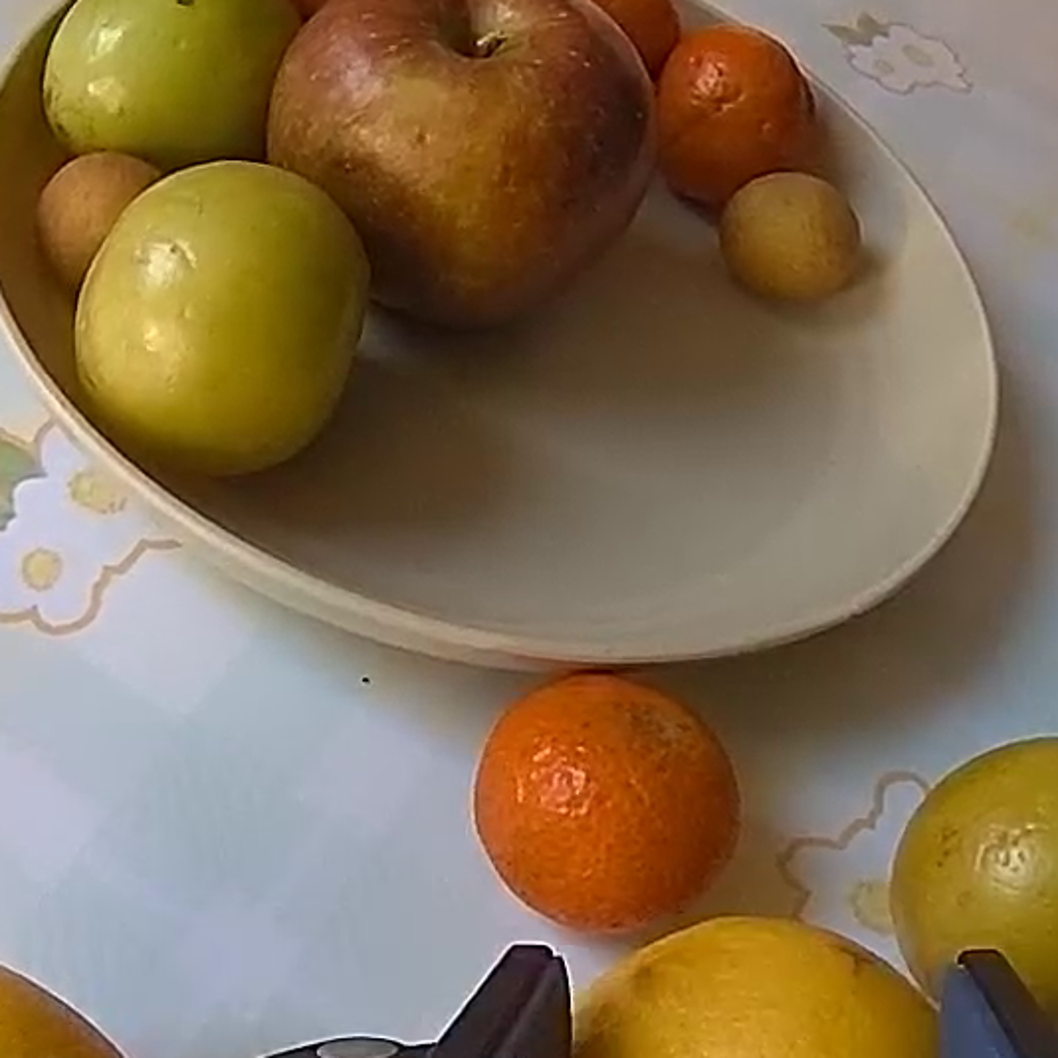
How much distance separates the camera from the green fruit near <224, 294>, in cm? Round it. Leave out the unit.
19
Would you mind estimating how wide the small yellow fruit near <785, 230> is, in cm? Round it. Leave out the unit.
3
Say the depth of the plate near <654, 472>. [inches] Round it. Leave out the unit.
10
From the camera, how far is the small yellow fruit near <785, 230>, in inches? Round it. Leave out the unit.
12
